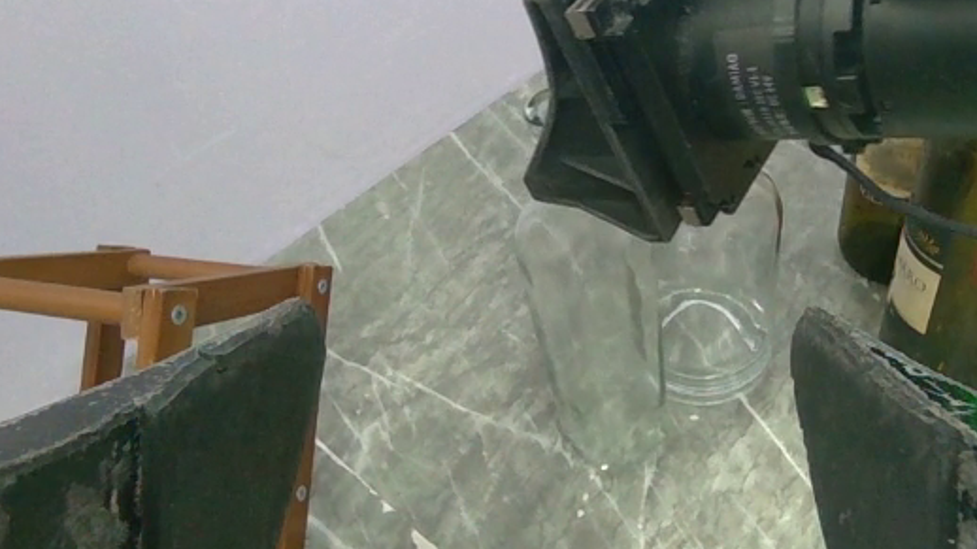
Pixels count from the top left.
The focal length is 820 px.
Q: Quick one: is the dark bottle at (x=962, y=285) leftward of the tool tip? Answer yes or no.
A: no
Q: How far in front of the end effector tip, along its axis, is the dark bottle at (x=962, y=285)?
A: 16.3 centimeters
